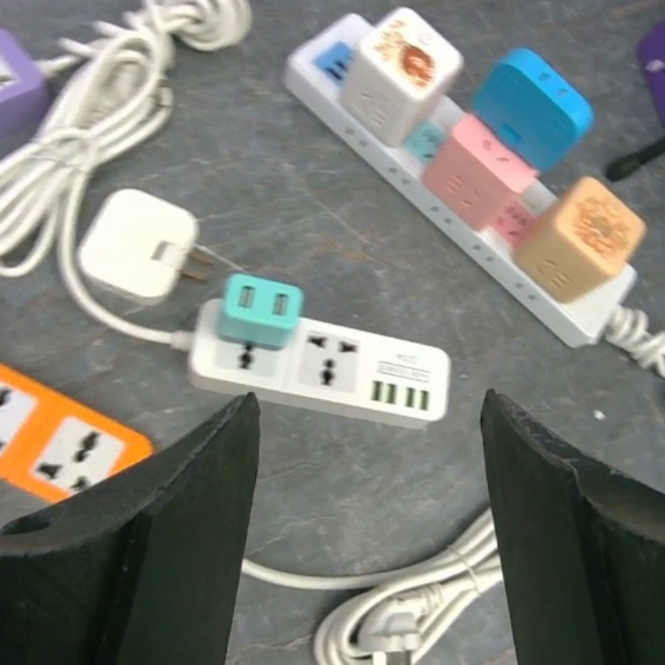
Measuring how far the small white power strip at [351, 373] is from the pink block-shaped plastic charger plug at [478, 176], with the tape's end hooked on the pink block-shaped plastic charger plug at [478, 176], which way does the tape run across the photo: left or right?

left

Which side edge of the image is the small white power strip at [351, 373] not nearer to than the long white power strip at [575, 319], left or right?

right

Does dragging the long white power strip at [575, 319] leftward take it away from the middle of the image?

no

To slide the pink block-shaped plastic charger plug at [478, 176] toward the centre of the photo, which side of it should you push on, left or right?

right

